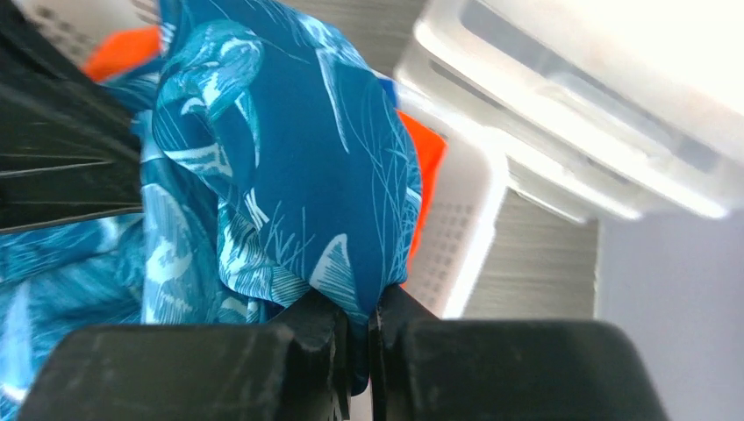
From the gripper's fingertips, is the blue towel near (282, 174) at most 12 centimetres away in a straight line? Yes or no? Yes
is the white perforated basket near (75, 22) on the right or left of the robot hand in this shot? Left
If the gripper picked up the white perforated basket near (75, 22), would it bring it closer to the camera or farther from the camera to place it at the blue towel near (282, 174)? Closer
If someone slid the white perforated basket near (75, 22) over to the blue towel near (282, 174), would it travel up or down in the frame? Down
